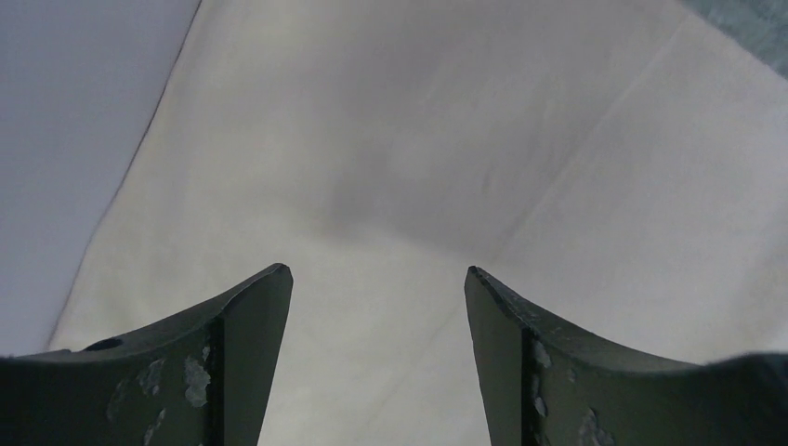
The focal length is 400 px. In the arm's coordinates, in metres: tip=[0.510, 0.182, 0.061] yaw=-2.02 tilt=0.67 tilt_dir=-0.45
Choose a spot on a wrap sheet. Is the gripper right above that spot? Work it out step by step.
Wrap sheet: pixel (392, 143)
Where the gripper would land: (380, 241)
Gap right in the picture ~ 0.005 m
Gap up in the picture ~ 0.047 m
Picture right, in the arm's axes = (cos(yaw), sin(yaw)) = (cos(-2.02), sin(-2.02)) = (-0.434, -0.901)
Picture up, in the arm's axes = (-sin(yaw), cos(yaw)) = (0.901, -0.434)
Move = gap right * picture right + gap up * picture up = 0.005 * (-0.434, -0.901) + 0.047 * (0.901, -0.434) = (0.040, -0.025) m
Target = tip + move = (0.510, 0.182) + (0.040, -0.025) = (0.550, 0.157) m
Length of the move = sqrt(0.040**2 + (-0.025)**2) = 0.047 m
Lined up (within 0.02 m)? 0.047 >= 0.02, so no
